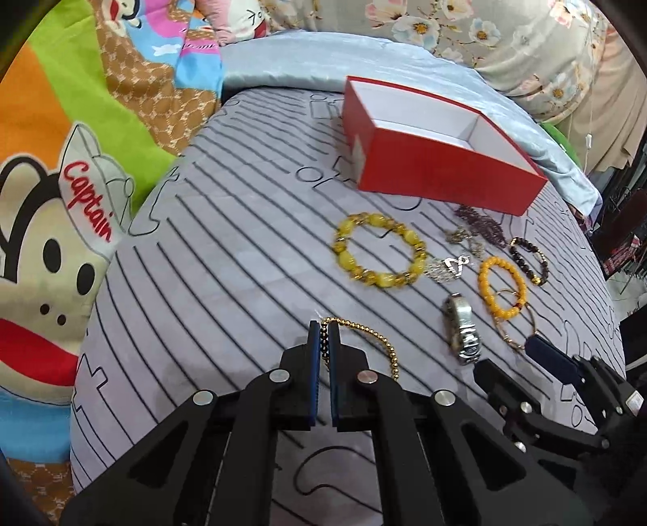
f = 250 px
### If I'm looking through this camera, how far away is the point at 256,308? (Unit: millimeters)
150

### The point at 230,286 vs the point at 144,206: is the first one farther from the camera?
No.

### Quick one: depth of the point at 365,143? (Unit: millimeters)
190

### Range to the point at 229,285? (Unit: millimeters)
156

### How far does the camera sit from the point at 125,274? (Unit: millimeters)
146

### Give me the depth of the point at 194,164. (Unit: millimeters)
218

### I want to know how far the point at 194,164 is from the point at 125,274. (Unit: millimeters)
132

